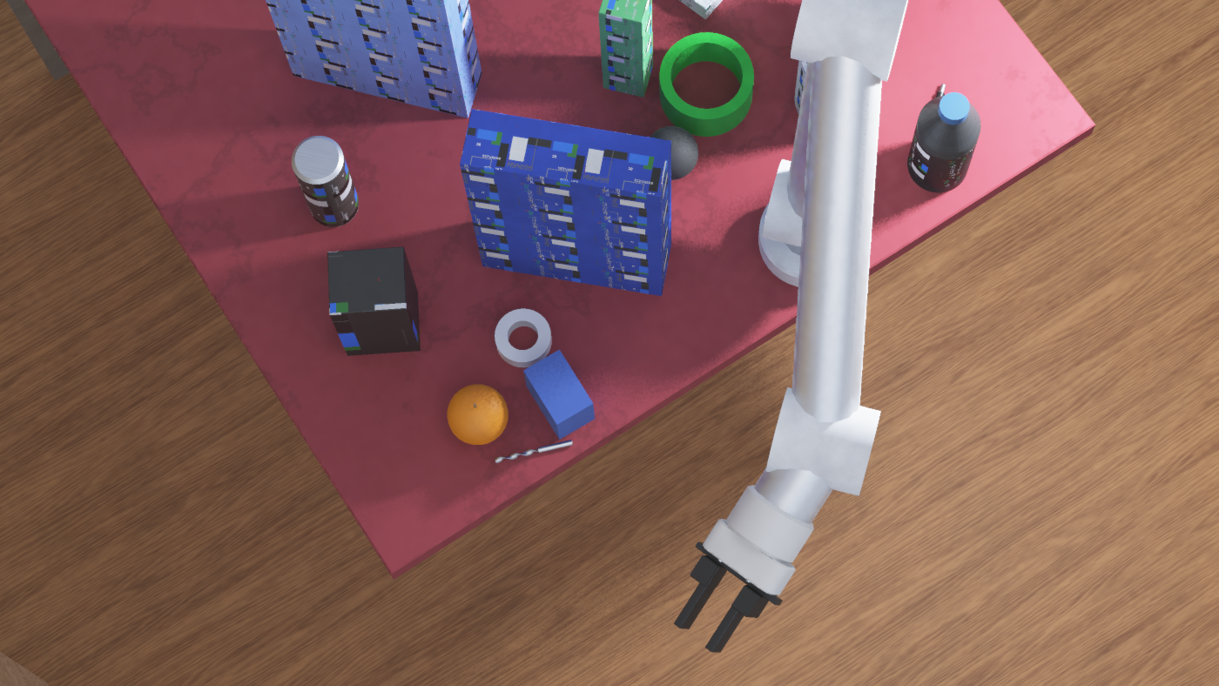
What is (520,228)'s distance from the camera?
2389 mm

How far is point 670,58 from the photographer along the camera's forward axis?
2.540 meters

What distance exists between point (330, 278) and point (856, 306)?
1.788 ft

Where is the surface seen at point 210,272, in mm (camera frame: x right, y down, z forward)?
(-422, -75, 2532)

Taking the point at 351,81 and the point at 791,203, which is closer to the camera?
the point at 791,203

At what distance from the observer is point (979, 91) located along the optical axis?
2572 mm

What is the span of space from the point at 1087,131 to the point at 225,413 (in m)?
1.434

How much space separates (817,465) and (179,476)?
58.87 inches

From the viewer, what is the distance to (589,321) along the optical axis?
2506mm

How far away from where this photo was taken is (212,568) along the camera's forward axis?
3396 mm

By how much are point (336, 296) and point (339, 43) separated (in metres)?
0.282

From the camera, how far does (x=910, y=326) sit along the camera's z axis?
3479 millimetres

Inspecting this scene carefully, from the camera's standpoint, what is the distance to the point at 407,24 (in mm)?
2379

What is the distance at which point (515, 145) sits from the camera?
88.61 inches

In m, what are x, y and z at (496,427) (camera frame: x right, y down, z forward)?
(-0.114, 0.085, 2.428)

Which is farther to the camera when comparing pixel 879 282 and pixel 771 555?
pixel 879 282
